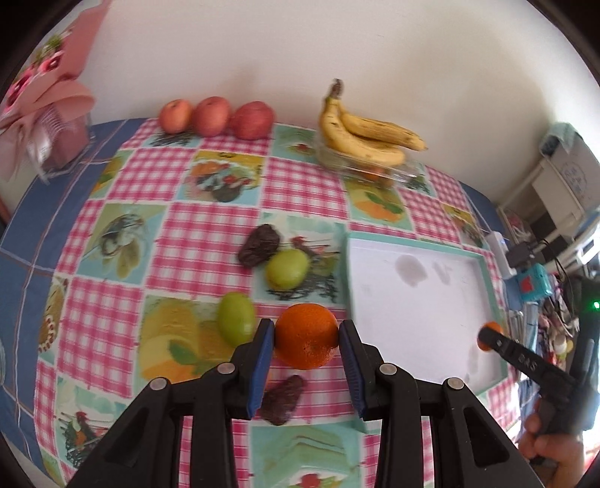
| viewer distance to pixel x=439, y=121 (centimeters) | 38.4 |
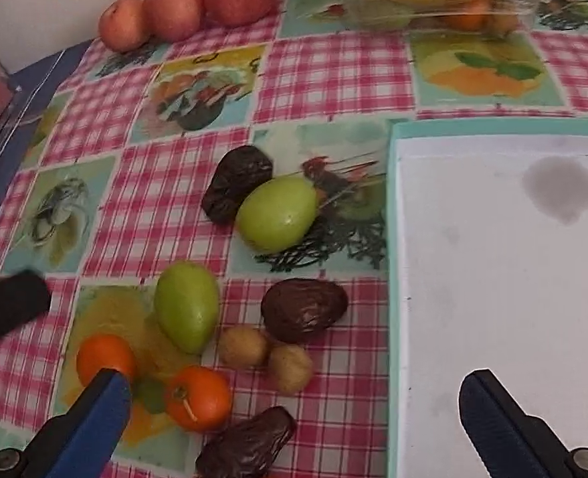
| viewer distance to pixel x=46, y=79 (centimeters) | 48.6 |
